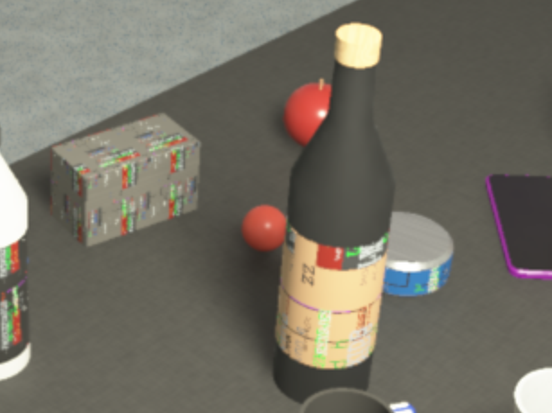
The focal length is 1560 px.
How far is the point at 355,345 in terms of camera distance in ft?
3.837

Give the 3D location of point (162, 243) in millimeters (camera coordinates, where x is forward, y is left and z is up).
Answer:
(1364, 99, -32)

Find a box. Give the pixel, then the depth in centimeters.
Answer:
(124, 178), 133.7 centimeters

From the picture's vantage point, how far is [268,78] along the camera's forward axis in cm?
162.6

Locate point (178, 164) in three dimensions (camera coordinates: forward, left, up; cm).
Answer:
(136.9, 8.5, 3.7)

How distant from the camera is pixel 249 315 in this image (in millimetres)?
1287

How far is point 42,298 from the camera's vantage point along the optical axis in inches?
50.57

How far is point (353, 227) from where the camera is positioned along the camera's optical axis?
1105mm

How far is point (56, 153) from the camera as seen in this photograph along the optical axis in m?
1.341

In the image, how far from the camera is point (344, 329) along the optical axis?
1155 mm

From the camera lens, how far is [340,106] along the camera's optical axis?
42.45 inches
